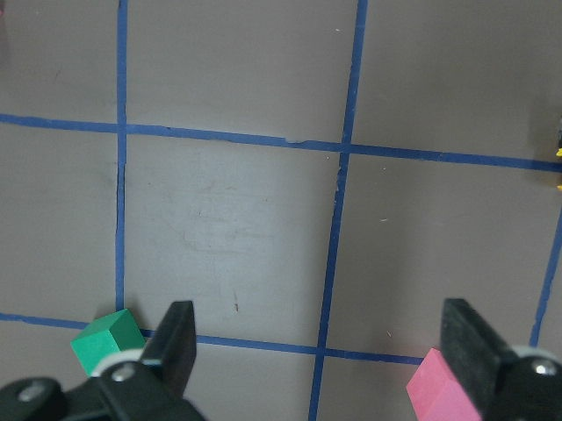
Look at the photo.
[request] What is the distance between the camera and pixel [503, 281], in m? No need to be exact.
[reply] 0.45 meters from the camera.
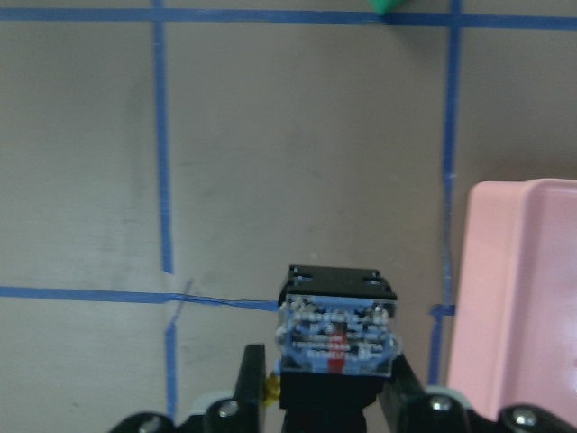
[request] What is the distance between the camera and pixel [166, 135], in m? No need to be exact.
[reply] 0.35 meters from the camera.
